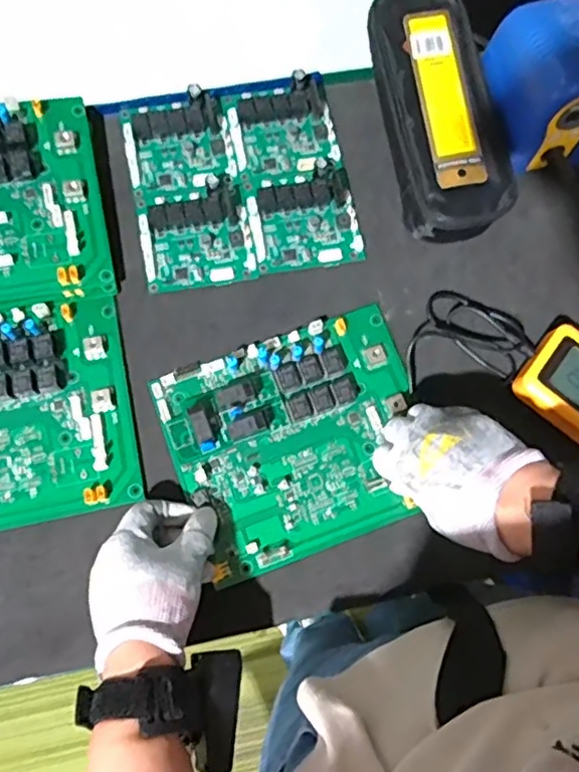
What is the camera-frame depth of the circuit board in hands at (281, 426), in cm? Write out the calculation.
Edge pixels: (175, 473), (409, 383)
Actual size across the line of sight ≈ 19.7 cm
Apparent size = √((409 - 175)² + (473 - 383)²) = 251 px
Focal length ≈ 620 px
Distance from the camera = focal length · actual size / apparent size = 620 · 19.7 / 251 = 48.7 cm
